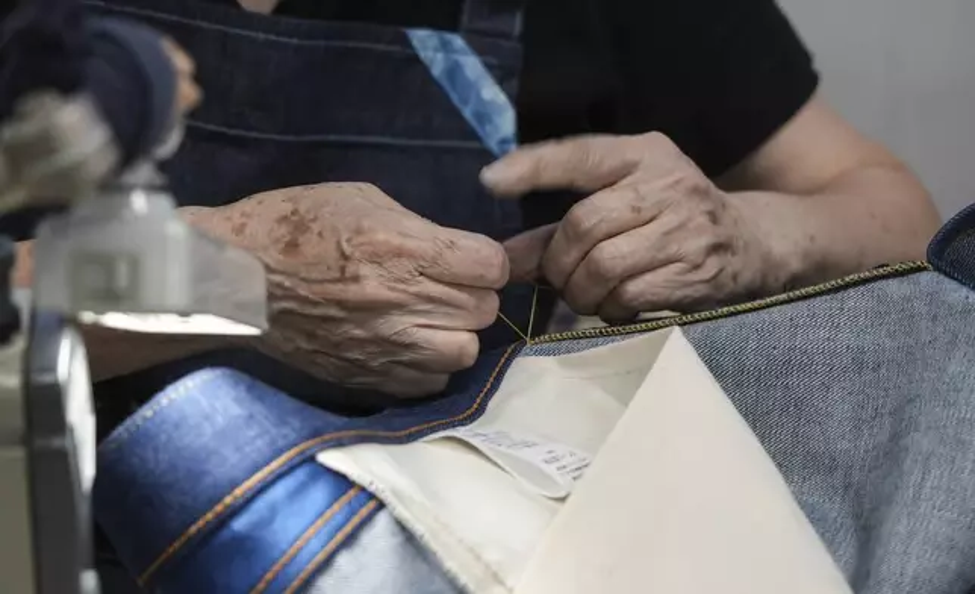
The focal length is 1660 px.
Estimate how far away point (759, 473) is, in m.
0.679
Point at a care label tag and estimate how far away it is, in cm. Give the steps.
Location: (527, 458)
Edges: (432, 435), (582, 476)
Size in pixels = √((582 − 432)² + (476 − 435)²) = 156 px
Real size ≈ 6.3 cm
Depth = focal length × real size / size in pixels = 1660 × 6.3 / 156 = 67.0 cm
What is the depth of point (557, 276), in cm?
84.7
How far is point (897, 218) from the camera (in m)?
0.983
